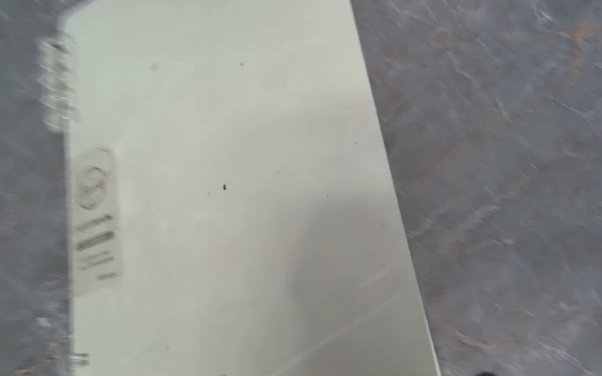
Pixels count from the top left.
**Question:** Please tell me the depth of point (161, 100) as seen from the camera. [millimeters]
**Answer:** 200 mm

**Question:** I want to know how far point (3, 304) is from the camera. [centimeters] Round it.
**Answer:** 20 cm

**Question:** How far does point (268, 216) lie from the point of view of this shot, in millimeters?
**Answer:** 167 mm

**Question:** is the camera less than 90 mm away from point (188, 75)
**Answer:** no

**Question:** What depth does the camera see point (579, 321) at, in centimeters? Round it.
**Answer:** 16 cm

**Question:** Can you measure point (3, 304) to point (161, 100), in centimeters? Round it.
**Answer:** 12 cm

